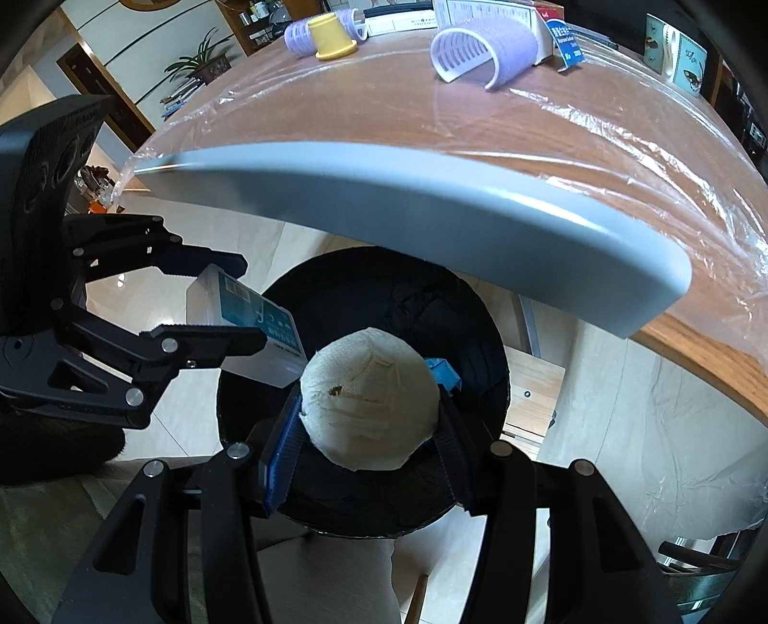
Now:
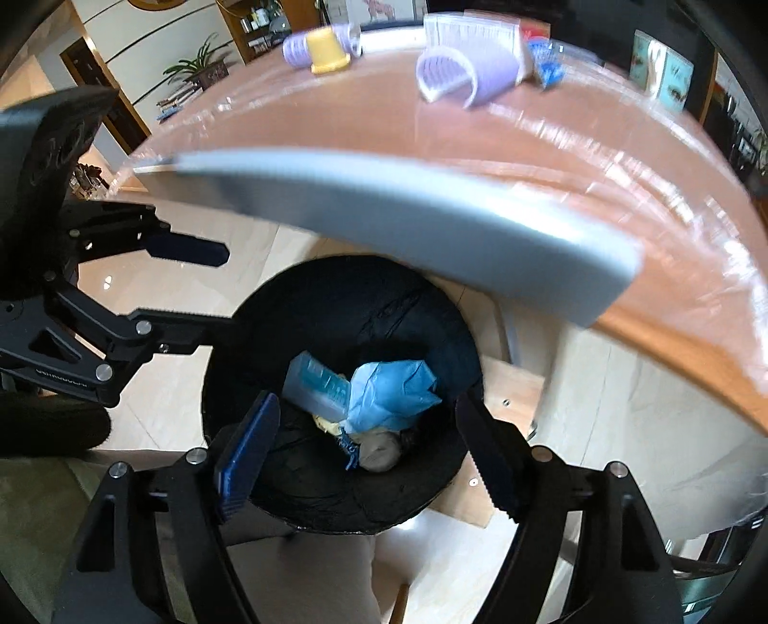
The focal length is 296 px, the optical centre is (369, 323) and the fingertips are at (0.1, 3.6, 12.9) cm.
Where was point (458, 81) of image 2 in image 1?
[478, 60]
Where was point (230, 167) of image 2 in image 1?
[236, 163]
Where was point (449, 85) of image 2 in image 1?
[468, 65]
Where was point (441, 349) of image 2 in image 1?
[463, 343]
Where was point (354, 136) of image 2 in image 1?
[367, 125]
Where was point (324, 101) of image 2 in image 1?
[332, 88]
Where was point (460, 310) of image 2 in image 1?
[482, 304]
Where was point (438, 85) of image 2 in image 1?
[455, 66]
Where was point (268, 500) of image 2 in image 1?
[292, 503]
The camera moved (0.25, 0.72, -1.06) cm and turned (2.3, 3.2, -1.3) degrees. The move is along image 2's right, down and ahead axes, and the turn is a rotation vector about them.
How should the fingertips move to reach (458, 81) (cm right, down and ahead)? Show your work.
Match in image 1: (478, 60)
Lens distortion: too large to triangulate
Depth by eye ≈ 13.2 cm
Right of the camera ≈ 5.5 cm
Down from the camera ≈ -15.0 cm
From the fingertips = (right, down, depth) − fingertips = (5.5, -15.0, 13.2) − (0.1, 3.6, 12.9) = (5.4, -18.6, 0.3) cm
If I closed now, would that point be between the fingertips? no
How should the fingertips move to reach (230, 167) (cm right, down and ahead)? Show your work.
Match in image 1: (236, 163)
Lens distortion: too large to triangulate
Depth by eye ≈ 11.1 cm
Right of the camera ≈ -6.4 cm
Down from the camera ≈ -7.1 cm
From the fingertips = (right, down, depth) − fingertips = (-6.4, -7.1, 11.1) − (0.1, 3.6, 12.9) = (-6.5, -10.7, -1.8) cm
If I closed now, would that point be between the fingertips? no
